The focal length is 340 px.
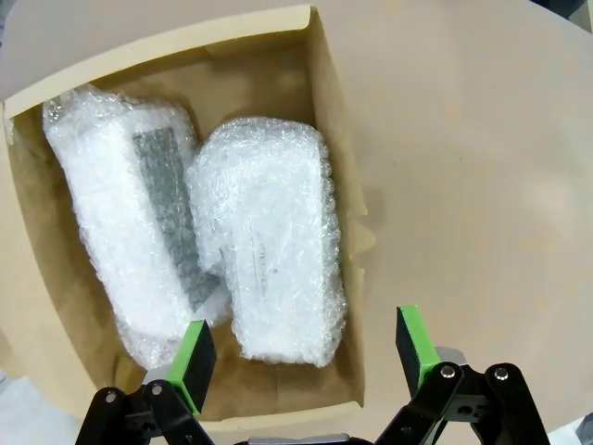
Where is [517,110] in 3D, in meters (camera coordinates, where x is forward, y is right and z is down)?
(0.235, 0.188, -0.101)

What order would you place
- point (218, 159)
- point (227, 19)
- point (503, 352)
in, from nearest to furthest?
point (227, 19), point (218, 159), point (503, 352)

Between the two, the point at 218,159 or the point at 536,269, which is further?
the point at 536,269

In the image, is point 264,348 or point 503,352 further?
point 503,352

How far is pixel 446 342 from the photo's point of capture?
298mm

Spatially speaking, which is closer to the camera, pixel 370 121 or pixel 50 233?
pixel 50 233

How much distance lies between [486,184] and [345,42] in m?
0.162

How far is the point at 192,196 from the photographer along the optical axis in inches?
6.67

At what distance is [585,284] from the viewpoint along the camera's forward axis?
29.6 centimetres

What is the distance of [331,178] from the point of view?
0.178 m

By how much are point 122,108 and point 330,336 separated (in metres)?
0.171

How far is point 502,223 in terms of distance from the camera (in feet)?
0.867

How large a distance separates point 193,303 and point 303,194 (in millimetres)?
95

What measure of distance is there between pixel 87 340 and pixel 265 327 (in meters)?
0.131

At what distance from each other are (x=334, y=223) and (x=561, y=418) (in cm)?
58.6

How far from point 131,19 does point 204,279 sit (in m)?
0.202

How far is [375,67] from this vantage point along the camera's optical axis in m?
0.222

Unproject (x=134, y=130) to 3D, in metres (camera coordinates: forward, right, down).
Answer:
(0.155, -0.085, -0.051)

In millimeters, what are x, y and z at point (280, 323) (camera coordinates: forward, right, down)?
(184, -10, 53)

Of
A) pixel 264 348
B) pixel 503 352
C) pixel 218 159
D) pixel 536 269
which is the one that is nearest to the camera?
pixel 218 159

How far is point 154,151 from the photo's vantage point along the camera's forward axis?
171 mm

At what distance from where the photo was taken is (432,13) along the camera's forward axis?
8.25 inches

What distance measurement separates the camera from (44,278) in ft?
0.540
